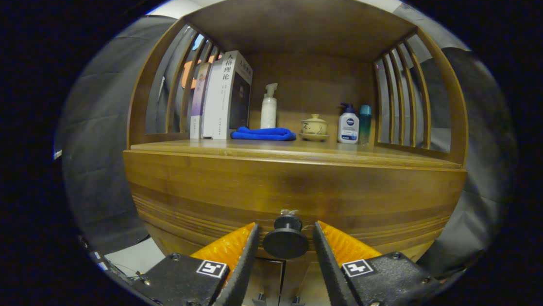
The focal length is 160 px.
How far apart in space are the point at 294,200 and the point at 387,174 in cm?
9.4

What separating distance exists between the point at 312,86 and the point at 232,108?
271mm

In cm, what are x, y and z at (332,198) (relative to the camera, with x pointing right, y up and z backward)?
(5.4, -4.7, -12.8)

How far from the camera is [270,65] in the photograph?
465 millimetres

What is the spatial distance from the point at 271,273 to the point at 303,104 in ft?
1.615

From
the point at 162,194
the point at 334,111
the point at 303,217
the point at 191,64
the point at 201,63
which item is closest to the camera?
the point at 303,217

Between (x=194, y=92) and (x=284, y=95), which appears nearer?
(x=194, y=92)

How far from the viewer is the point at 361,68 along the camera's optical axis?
1.345 ft

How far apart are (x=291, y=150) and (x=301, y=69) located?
45.2cm

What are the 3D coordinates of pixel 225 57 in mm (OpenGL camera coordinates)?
(-127, 286, -318)

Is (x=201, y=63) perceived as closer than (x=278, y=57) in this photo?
Yes

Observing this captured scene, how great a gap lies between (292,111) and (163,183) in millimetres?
420

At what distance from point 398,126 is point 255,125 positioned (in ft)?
1.392

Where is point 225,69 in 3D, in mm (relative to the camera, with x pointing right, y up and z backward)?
(-121, 237, -323)

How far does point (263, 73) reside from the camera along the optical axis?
0.472m

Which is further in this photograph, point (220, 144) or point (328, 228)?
point (220, 144)

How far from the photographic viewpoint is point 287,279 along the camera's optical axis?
14.5 cm

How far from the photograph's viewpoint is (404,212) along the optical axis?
0.115 meters

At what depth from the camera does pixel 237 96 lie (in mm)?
379

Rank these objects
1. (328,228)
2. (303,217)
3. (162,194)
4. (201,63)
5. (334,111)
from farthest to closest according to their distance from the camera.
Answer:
(334,111), (201,63), (162,194), (303,217), (328,228)

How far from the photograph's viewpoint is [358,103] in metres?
0.433

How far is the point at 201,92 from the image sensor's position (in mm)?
337

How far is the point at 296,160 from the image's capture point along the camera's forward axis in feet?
0.432
